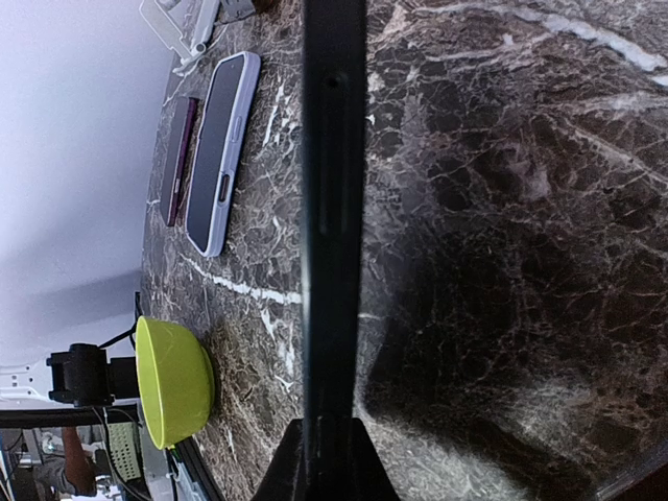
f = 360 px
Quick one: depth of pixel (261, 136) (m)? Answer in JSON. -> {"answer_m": 0.213}
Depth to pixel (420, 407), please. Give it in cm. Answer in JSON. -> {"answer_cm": 11.3}
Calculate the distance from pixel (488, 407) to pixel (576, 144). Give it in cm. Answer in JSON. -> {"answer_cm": 7.8}
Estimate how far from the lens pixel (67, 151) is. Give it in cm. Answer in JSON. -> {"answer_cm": 47.7}
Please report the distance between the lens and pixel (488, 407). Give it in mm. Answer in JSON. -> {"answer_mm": 92}
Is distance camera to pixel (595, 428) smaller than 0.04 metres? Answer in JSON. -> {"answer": false}
